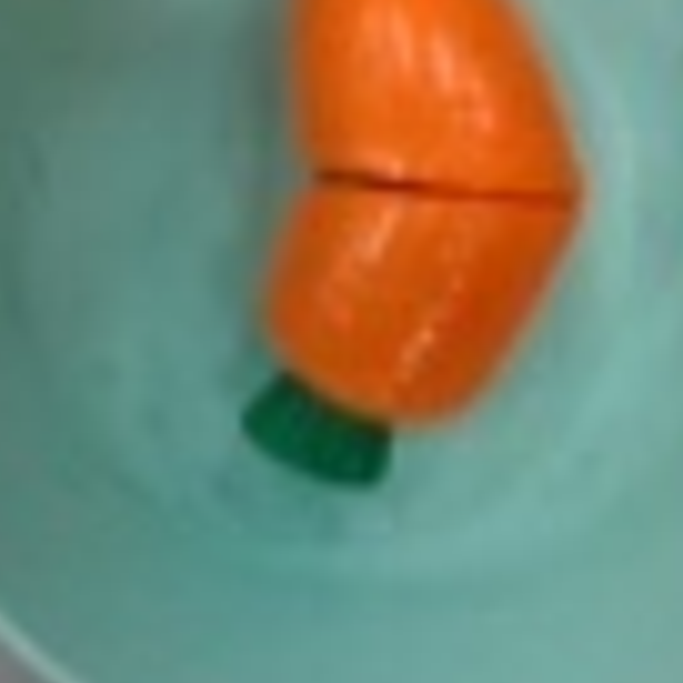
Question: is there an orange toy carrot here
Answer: Yes.

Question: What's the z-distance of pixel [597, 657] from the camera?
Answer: 193mm.

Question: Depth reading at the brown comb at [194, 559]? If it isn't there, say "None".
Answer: None

